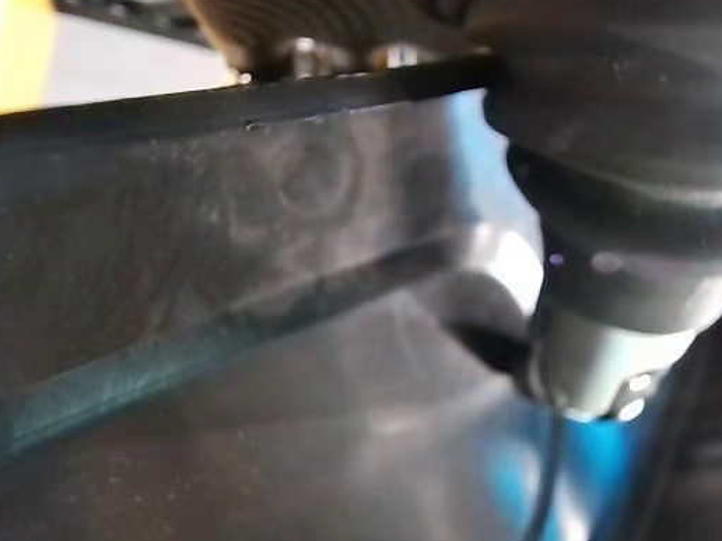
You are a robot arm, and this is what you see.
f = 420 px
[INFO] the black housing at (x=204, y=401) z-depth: 86 mm
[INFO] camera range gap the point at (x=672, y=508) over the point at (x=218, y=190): 63 mm
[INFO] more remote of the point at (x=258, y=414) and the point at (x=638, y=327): The point at (x=258, y=414)
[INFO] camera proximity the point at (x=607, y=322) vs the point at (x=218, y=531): The point at (x=607, y=322)
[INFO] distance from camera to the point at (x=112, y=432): 79 mm
